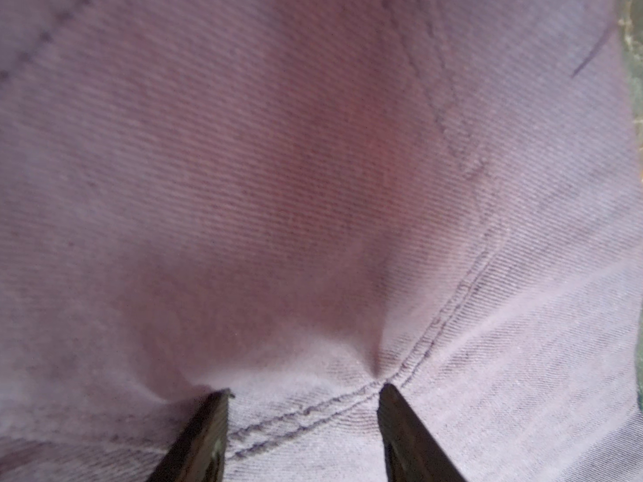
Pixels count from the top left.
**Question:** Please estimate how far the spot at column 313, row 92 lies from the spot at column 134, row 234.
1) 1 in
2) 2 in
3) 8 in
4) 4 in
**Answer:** 2

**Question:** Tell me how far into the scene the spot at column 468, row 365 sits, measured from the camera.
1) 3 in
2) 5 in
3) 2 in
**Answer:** 2

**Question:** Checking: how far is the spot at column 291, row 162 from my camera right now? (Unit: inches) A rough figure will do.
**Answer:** 3 in

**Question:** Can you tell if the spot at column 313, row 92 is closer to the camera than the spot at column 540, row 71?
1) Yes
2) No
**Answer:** 1

